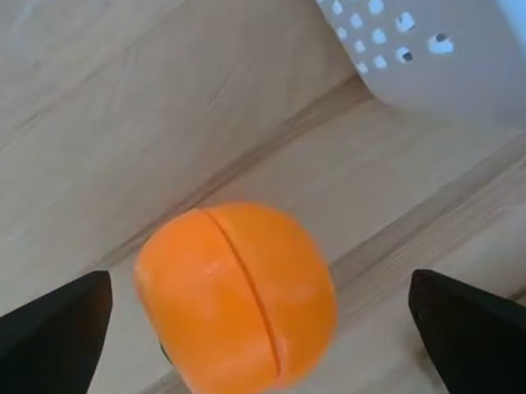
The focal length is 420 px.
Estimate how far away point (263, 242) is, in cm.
10.2
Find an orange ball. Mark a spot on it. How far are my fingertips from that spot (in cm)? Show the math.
Where the fingertips would meet: at (265, 293), depth ≈ 11.0 cm
Orange ball: at (236, 300), depth ≈ 9.7 cm
Forward = object depth − fingertip depth = 9.7 − 11.0 = -1.3 cm
Right of the fingertips ≈ -0.8 cm
Down from the fingertips ≈ -0.1 cm
Total distance = √(forward² + right² + down²) = √((-1.3)² + (-0.8)² + (-0.1)²) = 1.5 cm
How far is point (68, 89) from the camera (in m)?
0.13
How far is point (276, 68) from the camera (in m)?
0.13
